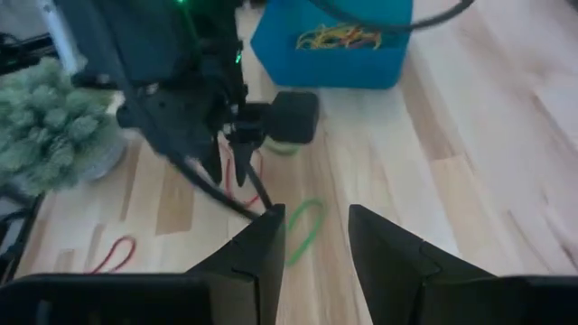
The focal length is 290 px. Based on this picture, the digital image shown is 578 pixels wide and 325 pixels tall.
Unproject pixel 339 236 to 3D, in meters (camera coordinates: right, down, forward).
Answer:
(0.047, 0.070, 0.287)

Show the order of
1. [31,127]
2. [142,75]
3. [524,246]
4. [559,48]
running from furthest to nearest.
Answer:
[559,48] > [31,127] > [524,246] > [142,75]

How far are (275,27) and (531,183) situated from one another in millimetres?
352

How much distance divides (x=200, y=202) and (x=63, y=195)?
0.213 metres

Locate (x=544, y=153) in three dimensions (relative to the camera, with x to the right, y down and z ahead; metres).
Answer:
(0.245, -0.010, 0.280)

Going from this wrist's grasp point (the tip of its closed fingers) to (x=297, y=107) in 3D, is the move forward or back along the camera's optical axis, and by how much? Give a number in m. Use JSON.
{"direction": "forward", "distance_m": 0.134}

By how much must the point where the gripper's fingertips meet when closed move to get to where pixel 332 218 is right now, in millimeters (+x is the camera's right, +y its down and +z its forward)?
(32, 37, 188)

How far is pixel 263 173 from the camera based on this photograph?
1.122ft

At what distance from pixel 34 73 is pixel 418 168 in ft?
1.351

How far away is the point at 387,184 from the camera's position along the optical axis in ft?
0.988

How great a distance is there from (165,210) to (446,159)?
31.9cm

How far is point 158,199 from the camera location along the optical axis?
0.358 m

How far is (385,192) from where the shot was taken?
298 millimetres

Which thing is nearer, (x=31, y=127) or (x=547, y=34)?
(x=31, y=127)

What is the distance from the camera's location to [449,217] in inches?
10.73

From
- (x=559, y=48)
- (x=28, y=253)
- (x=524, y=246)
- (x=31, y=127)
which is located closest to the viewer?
(x=524, y=246)

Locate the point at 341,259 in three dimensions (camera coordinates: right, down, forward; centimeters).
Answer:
(4.8, 9.0, 27.6)

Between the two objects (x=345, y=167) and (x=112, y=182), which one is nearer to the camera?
(x=345, y=167)

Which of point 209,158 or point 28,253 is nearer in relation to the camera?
point 209,158

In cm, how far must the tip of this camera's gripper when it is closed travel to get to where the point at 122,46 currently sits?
13.3

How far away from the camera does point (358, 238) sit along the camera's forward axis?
9.3 cm

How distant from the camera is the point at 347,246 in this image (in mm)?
281

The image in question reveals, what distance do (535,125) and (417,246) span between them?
0.318 meters

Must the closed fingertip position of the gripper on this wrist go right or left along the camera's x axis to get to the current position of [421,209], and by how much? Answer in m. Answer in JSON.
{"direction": "right", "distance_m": 0.115}

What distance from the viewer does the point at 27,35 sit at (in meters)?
0.597

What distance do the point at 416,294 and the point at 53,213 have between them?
0.473 metres

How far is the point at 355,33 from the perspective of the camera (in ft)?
1.299
